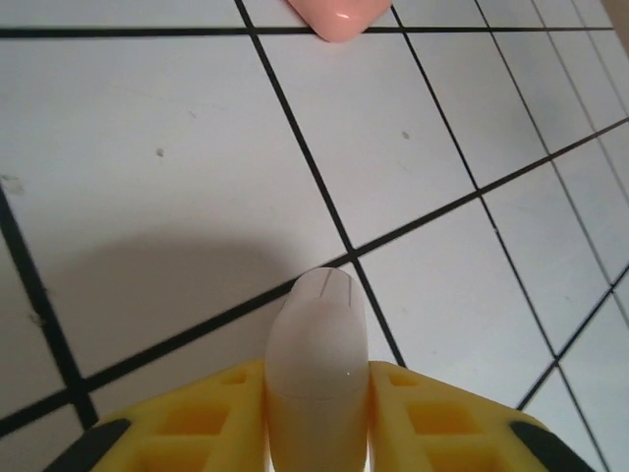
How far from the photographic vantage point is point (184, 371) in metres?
0.111

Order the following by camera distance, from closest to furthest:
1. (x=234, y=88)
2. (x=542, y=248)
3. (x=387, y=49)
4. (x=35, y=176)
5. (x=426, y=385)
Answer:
(x=426, y=385), (x=35, y=176), (x=234, y=88), (x=387, y=49), (x=542, y=248)

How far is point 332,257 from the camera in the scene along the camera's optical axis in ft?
0.489

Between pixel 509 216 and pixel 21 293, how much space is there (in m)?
0.226

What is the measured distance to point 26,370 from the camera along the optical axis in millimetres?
93

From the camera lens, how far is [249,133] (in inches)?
5.67

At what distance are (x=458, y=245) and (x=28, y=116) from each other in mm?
176

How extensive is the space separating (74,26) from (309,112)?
0.280ft

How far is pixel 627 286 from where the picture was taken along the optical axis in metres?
0.281

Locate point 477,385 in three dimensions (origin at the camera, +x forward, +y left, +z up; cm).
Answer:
(17.2, -7.3, -6.6)

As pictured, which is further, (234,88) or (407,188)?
(407,188)

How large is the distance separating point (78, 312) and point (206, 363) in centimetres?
3.8

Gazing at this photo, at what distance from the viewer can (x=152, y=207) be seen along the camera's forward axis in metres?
0.118

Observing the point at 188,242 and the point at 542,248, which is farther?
the point at 542,248

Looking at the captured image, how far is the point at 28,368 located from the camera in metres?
0.093

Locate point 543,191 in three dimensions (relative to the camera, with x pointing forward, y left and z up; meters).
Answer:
(0.252, -0.151, 0.031)

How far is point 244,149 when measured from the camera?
141 mm

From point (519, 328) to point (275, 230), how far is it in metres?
0.143

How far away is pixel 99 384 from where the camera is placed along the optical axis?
0.327 feet

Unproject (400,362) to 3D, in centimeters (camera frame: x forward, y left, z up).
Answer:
(15.3, -3.5, -4.9)

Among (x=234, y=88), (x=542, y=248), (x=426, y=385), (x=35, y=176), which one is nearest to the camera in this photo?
(x=426, y=385)

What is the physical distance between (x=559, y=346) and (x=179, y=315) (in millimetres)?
206

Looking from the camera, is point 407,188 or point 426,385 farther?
point 407,188
